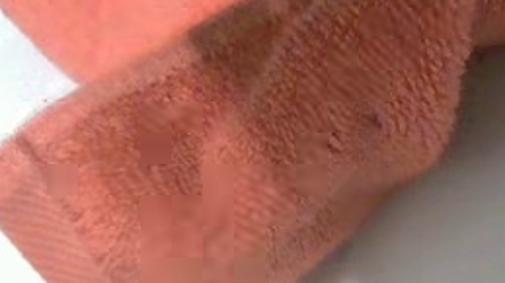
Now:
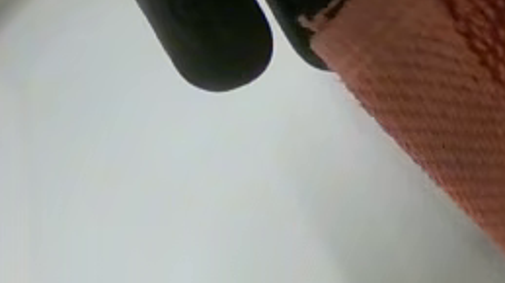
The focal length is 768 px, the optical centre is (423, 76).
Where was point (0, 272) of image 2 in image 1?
out of view
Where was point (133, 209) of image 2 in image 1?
out of view
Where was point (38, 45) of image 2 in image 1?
out of view
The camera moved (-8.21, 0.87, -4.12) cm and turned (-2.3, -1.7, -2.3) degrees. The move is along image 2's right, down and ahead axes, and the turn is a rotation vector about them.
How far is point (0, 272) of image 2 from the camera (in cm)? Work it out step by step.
In image 1: out of view, so can't triangulate
Depth by eye ≈ 40.8 cm
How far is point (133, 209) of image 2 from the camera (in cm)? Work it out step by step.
In image 1: out of view, so can't triangulate
Depth by eye ≈ 36.5 cm
